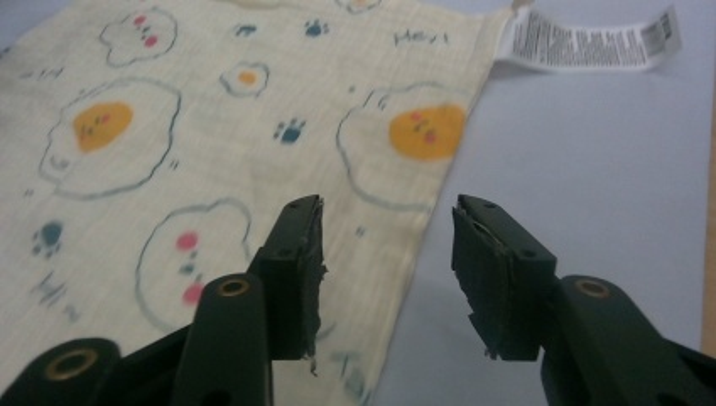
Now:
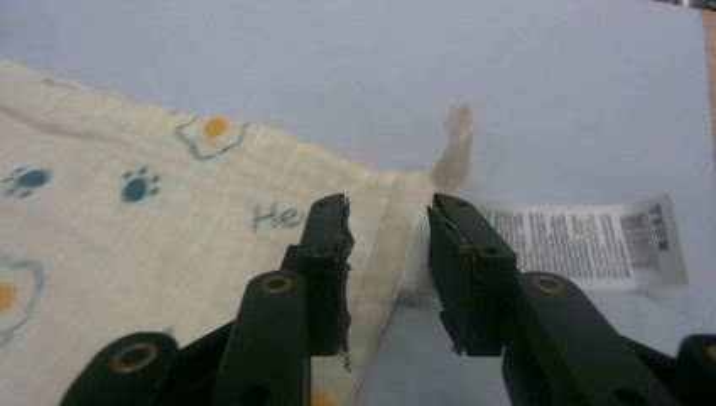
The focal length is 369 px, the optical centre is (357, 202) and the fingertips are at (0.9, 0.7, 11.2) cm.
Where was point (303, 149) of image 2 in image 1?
[420, 6]
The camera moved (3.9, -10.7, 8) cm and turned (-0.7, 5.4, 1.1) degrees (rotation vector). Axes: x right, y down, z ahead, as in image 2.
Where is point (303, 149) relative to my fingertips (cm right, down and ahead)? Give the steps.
Same point in image 1: (420, 6)
Lens distortion: small
Corrected for the turn = (420, 6) rotated by (0.7, -5.4, -1.1) degrees = (381, 2)
Disparity in y = 2 − 149 = -147 px
Pixels from centre = 2 − 202 = -200 px
Depth = (focal length × move down − pixels from centre × move ahead) ÷ disparity = (369 × (-10.7) − (-200) × 8) ÷ (-147) = (-3948.3 − (-1600)) ÷ (-147) = -2348.3 ÷ (-147) = 16.0 cm
Right of the camera = (x − centre x) × depth ÷ focal length = (303 − 357) × 16.0 ÷ 369 = -2.3 cm
Down from the camera = (y − centre y) × depth ÷ focal length = (149 − 202) × 16.0 ÷ 369 = -2.3 cm
Offset = (right, down, depth) − fingertips = (-2.3, -2.3, 16.0) − (0.9, 0.7, 11.2) = (-3.2, -3.0, 4.8) cm
If I closed now, would that point be between the fingertips? no
